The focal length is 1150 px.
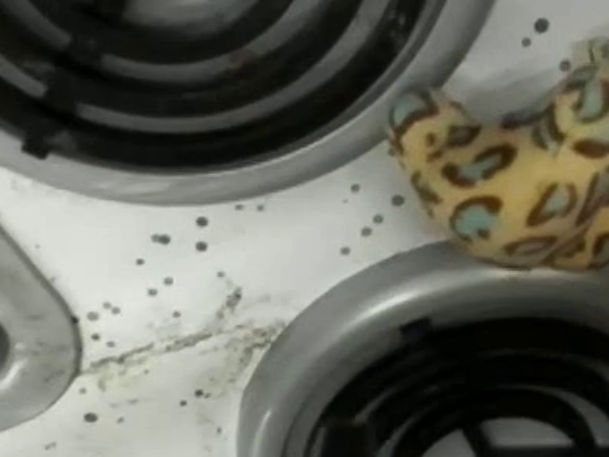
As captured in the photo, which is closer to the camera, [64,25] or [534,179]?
[534,179]

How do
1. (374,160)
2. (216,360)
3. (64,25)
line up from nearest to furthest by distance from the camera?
(64,25)
(374,160)
(216,360)

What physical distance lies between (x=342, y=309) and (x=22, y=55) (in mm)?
89

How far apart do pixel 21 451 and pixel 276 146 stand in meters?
0.118

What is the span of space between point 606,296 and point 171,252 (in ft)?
0.335

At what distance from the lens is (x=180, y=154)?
0.241m

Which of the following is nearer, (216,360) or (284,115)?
(284,115)

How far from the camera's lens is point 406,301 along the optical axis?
0.878 ft

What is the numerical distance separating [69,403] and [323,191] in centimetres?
8.7

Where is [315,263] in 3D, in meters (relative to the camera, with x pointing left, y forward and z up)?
(-0.003, 0.273, -0.008)

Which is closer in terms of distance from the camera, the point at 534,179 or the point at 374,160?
the point at 534,179

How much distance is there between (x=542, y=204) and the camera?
0.685ft

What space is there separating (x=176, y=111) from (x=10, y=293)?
2.66 inches

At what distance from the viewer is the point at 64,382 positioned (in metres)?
0.288

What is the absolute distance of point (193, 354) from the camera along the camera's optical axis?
287 millimetres

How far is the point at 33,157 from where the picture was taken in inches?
9.51

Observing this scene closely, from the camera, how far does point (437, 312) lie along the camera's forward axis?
0.269 m

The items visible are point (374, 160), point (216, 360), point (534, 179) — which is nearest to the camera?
point (534, 179)

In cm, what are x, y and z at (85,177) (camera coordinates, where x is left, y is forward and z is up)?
(4.4, 24.9, 1.0)

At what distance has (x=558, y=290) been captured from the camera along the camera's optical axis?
0.872 feet

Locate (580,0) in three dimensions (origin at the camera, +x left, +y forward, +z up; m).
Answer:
(-0.056, 0.233, 0.047)

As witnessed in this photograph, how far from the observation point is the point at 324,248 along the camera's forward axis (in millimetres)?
271

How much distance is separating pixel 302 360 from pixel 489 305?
1.84 inches
